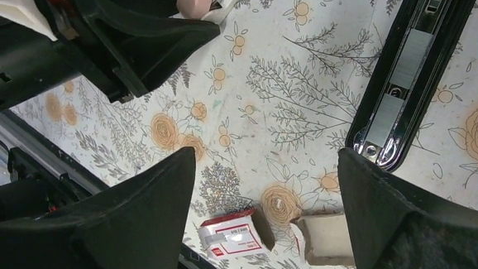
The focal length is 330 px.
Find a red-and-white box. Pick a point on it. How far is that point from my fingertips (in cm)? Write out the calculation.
Where the fingertips would meet: pixel (266, 155), depth ≈ 14.9 cm
Red-and-white box: pixel (243, 232), depth ≈ 28.4 cm
Ahead = object depth - fingertip depth = 28.4 - 14.9 = 13.5 cm
Right of the fingertips ≈ -2.0 cm
Down from the fingertips ≈ 8.5 cm
Total distance = √(ahead² + right² + down²) = √(13.5² + (-2.0)² + 8.5²) = 16.1 cm
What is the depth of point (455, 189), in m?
0.210
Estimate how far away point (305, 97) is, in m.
0.252
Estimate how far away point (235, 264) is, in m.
0.323
